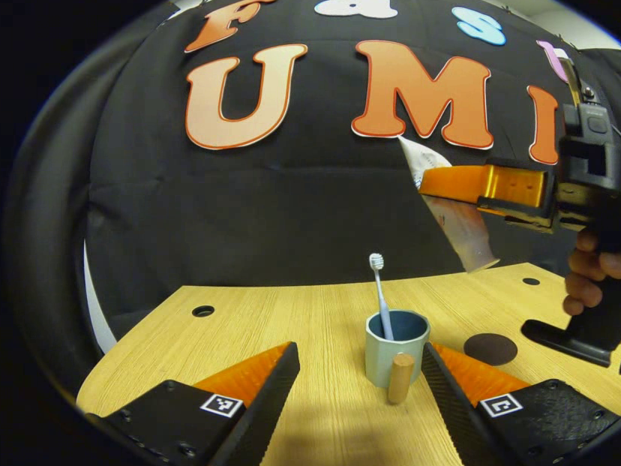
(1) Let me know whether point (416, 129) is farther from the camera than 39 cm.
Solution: Yep
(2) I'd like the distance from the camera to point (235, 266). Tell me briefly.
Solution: Around 66.0 cm.
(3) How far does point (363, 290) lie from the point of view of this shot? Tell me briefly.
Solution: Maybe 61.5 cm.
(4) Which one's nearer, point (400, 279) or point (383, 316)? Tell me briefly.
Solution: point (383, 316)
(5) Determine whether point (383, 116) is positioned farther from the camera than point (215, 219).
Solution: Nope
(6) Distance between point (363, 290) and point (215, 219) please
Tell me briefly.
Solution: About 45.7 cm.
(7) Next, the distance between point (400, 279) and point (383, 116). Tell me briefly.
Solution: Close to 51.7 cm.
